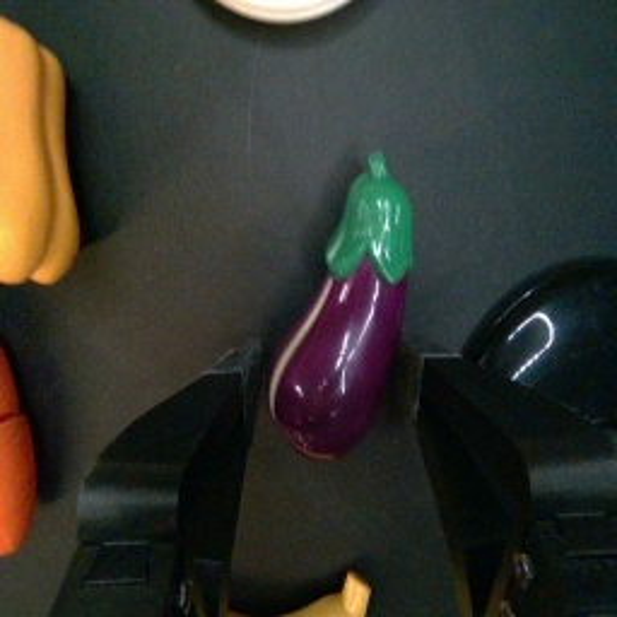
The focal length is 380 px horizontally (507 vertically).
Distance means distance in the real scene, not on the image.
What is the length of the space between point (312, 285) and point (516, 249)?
0.283 feet

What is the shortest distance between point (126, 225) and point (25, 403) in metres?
0.081

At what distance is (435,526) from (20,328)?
0.200 metres

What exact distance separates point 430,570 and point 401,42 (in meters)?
0.176

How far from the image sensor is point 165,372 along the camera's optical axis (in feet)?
0.552

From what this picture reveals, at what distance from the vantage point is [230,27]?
146 millimetres

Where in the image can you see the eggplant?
[345, 338]

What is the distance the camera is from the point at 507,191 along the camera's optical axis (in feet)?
0.504

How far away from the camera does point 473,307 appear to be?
16.1 centimetres

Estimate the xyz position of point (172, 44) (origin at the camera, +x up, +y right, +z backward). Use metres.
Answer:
(0.078, -0.053, -0.147)

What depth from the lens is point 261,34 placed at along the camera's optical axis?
0.480ft

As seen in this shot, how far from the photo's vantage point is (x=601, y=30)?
5.66 inches

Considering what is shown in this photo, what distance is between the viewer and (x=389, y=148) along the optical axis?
0.498 ft

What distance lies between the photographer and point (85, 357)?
16.8cm

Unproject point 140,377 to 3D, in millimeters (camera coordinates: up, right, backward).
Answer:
(-23, -75, -169)
